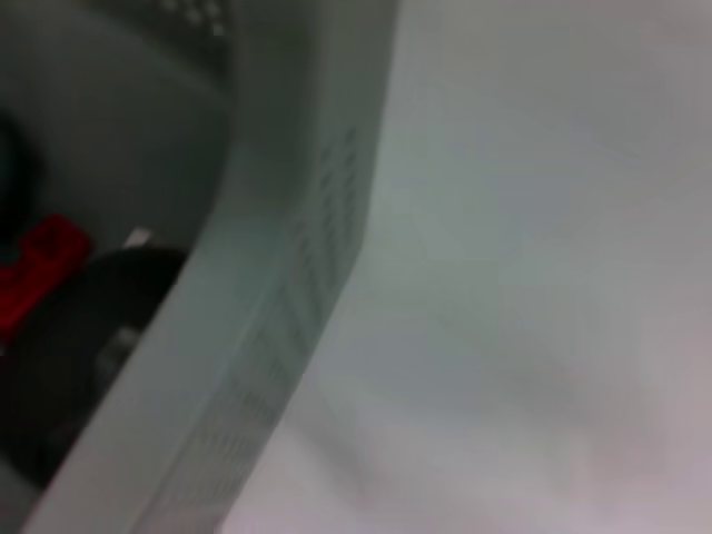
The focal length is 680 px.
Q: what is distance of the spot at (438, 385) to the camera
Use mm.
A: 226 millimeters.
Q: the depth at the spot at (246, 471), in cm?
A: 20.0 centimeters.
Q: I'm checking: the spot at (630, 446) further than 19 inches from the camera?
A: No.
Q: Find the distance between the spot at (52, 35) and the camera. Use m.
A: 0.254 meters.
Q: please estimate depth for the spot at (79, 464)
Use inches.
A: 2.9 inches.
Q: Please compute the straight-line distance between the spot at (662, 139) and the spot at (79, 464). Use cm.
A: 23.6 centimeters.
